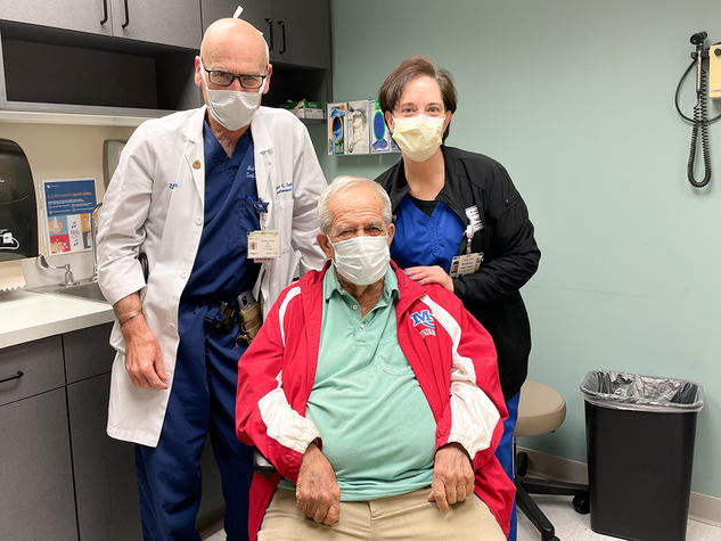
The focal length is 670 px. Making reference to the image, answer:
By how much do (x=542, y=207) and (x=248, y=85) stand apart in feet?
5.12

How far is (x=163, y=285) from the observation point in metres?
1.83

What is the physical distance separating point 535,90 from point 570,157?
33 centimetres

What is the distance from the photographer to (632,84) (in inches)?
102

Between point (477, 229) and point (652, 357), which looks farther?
point (652, 357)

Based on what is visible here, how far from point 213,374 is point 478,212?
0.88 m

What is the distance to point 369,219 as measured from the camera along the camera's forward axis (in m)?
1.64

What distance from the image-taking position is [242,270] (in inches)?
74.2

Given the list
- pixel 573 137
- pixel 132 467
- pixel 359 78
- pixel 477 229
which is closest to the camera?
pixel 477 229

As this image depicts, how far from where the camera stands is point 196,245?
1823mm

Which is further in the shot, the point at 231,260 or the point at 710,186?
the point at 710,186

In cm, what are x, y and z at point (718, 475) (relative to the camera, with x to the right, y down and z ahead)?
(139, 80, 258)

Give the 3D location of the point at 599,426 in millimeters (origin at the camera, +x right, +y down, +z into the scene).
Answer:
(897, 585, 2497)

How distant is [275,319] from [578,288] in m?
1.62

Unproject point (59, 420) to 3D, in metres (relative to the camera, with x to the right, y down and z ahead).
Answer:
(-0.93, 0.47, 2.07)

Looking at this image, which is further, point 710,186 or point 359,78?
point 359,78

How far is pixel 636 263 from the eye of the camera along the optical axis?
2669 millimetres

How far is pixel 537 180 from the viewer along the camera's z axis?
2880mm

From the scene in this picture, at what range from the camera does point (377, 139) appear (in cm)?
326

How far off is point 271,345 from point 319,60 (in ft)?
7.10

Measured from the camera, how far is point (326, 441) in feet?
4.97

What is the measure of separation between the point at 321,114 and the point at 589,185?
1438 mm

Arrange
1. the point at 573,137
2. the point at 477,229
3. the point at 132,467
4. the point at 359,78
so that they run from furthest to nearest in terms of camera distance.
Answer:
the point at 359,78 > the point at 573,137 > the point at 132,467 > the point at 477,229
